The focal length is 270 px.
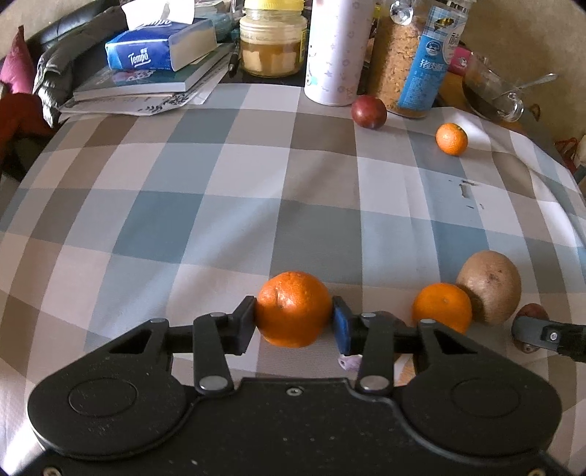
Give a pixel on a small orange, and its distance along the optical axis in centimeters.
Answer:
[451,138], 25.0 centimeters

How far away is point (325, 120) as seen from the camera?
27.6 centimetres

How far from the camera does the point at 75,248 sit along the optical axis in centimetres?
18.0

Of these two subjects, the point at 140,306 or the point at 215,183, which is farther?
the point at 215,183

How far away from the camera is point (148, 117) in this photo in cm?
27.2

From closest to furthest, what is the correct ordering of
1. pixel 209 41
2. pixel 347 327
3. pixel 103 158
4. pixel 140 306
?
pixel 347 327, pixel 140 306, pixel 103 158, pixel 209 41

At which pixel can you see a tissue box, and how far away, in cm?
(161, 45), 26.1 cm

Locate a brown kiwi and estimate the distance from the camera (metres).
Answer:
[490, 286], 0.142 metres

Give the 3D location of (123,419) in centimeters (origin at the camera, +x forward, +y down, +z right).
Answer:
(4.0, 3.9, -3.7)

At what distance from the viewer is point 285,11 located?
24.3cm

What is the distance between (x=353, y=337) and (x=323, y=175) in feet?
0.53

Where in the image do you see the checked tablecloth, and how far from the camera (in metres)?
(182, 205), 0.208 metres

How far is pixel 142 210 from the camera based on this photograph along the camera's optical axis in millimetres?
203

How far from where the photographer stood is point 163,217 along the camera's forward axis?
0.659 feet

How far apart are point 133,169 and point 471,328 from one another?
0.33 m

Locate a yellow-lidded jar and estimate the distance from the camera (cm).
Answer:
(273,40), 27.1 cm

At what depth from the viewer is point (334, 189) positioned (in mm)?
225

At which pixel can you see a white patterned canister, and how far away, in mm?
(335,51), 234 mm

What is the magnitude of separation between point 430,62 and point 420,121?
0.281 feet

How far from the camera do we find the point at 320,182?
0.23m

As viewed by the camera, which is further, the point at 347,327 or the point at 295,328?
the point at 295,328

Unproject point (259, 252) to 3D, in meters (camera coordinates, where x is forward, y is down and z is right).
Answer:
(0.191, 0.010, -0.025)

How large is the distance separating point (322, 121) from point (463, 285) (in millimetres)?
213
